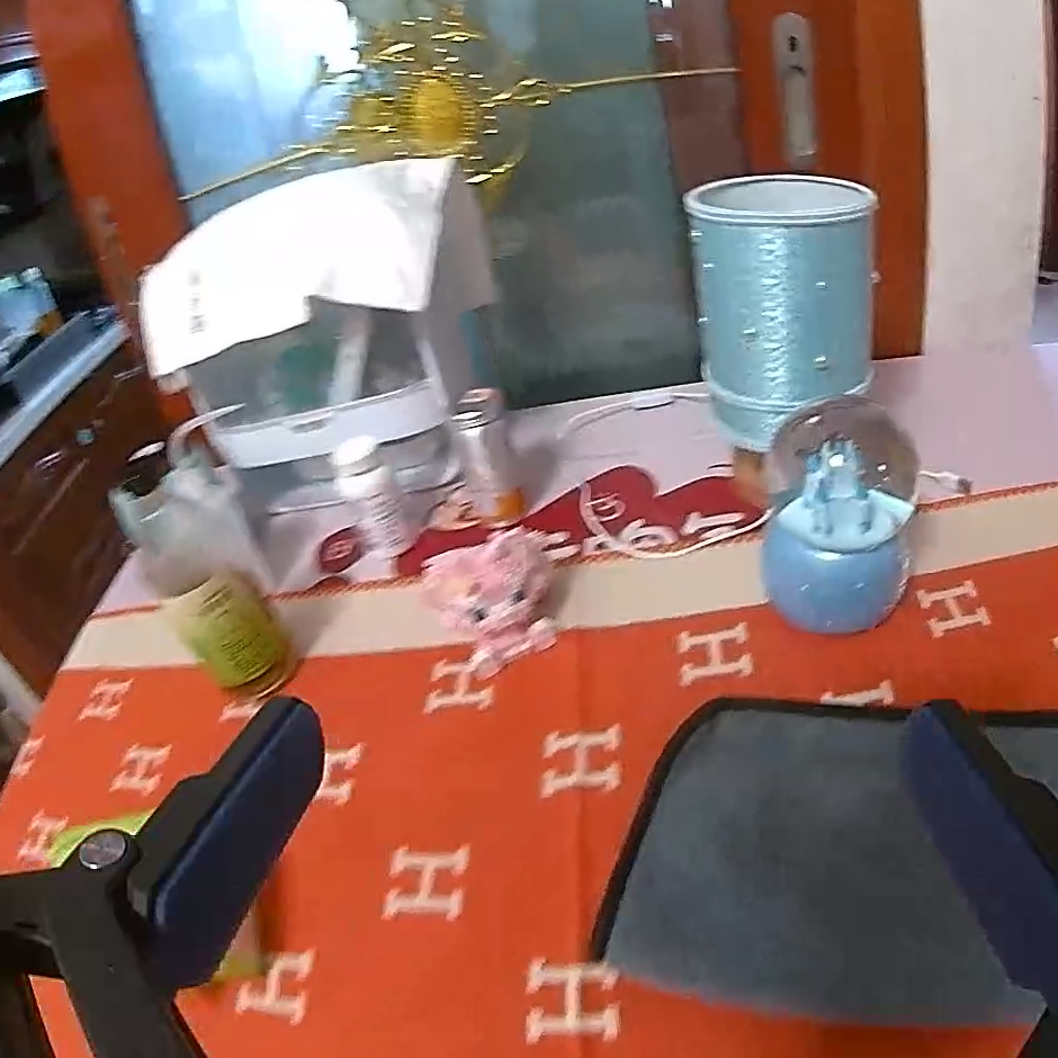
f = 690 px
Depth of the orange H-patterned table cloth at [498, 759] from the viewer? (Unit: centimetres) About 40.8 cm
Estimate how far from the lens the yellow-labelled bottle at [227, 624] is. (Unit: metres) About 0.421 m
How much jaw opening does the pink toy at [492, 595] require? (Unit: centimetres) About 8.4 cm
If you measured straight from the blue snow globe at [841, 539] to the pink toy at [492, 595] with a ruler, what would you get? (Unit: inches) About 8.8 in
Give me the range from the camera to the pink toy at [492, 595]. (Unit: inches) About 17.3 in
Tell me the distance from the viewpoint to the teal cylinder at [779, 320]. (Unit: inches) About 17.4 in
